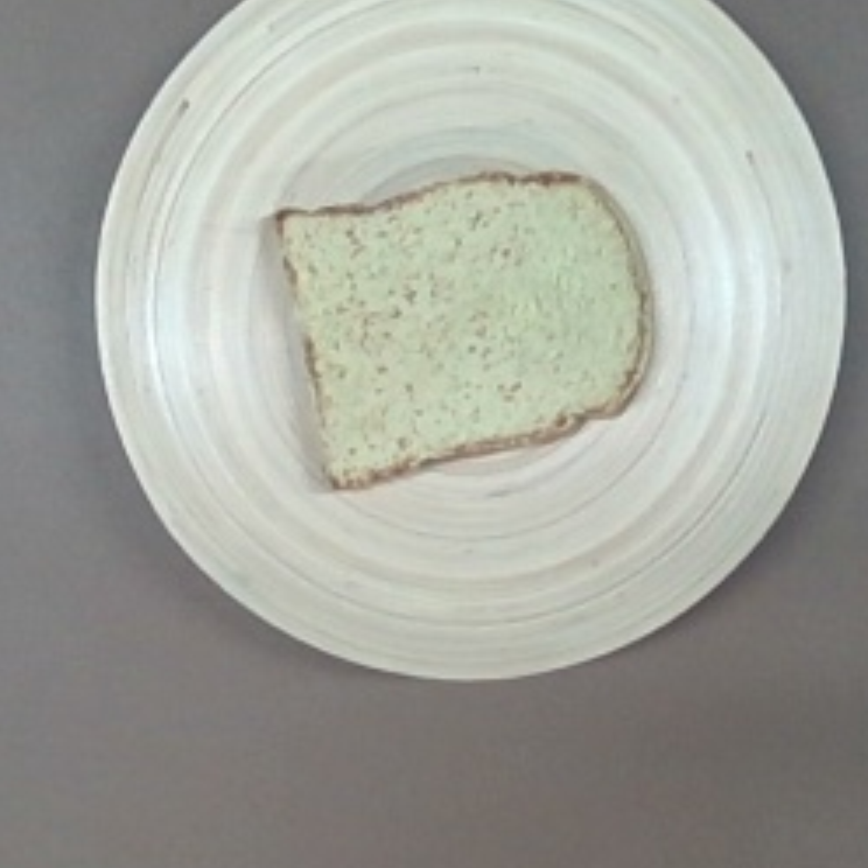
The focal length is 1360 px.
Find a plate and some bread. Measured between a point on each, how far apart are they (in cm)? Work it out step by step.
Plate: at (414, 54), depth ≈ 54.9 cm
Bread: at (477, 306), depth ≈ 55.9 cm
Gap across the image ≈ 10.4 cm
Depth gap = 55.9 - 54.9 = 1.0 cm
Straight-line distance = √(gap across the image² + depth gap²) = √(10.4² + 1.0²) = 10.4 cm
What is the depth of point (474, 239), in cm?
55.4
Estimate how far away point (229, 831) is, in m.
0.629
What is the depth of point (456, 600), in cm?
58.1
